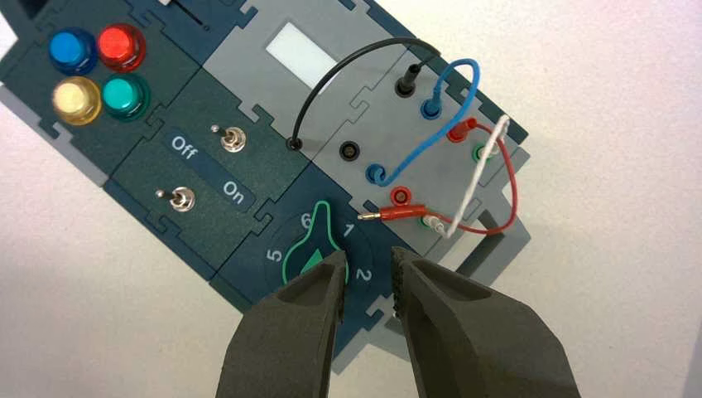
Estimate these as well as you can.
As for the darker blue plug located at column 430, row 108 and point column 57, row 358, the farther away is point column 57, row 358.
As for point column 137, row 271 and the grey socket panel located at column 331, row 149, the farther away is point column 137, row 271.
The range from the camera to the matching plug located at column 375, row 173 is 23.1 centimetres.
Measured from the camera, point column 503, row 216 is 23.3 centimetres away.
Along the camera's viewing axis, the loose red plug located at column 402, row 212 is 22.7 centimetres out.
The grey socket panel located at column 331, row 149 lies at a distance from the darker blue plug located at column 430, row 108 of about 6.9 centimetres.
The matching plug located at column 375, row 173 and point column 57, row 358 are 35.4 centimetres apart.
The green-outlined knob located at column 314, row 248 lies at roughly 22.8 centimetres from the camera.
